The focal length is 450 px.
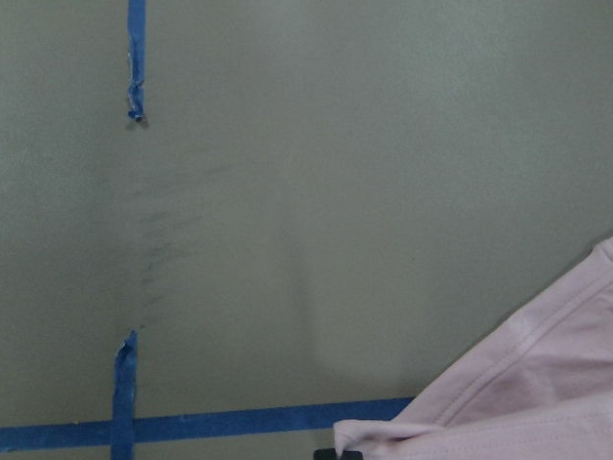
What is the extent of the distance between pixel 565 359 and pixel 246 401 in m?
0.14

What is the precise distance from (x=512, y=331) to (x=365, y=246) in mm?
76

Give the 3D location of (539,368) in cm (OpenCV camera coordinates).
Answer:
(10.3, 6.1, 19.9)

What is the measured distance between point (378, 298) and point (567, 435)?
0.09 metres

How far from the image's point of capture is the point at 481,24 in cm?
24.8

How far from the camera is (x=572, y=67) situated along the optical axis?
0.24 meters

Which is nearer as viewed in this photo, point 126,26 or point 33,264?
point 33,264

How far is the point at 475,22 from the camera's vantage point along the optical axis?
248mm

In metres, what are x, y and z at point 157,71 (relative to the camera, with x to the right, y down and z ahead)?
(-0.080, -0.085, 0.245)

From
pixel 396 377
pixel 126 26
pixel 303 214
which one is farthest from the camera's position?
pixel 126 26

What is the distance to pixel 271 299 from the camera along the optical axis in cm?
21.1

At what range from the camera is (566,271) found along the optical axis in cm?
21.3

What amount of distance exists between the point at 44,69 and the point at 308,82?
0.14 metres

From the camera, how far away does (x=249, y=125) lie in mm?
236

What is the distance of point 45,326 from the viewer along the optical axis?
0.21 metres

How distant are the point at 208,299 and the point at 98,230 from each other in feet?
0.21

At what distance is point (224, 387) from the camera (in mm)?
201

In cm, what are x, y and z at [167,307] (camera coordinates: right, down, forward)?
(-6.5, 3.6, 21.1)

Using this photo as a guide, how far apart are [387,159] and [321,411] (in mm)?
124

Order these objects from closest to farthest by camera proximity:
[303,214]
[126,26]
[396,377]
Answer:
[396,377]
[303,214]
[126,26]

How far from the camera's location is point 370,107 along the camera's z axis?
23.7 cm

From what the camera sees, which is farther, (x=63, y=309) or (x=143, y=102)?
(x=143, y=102)
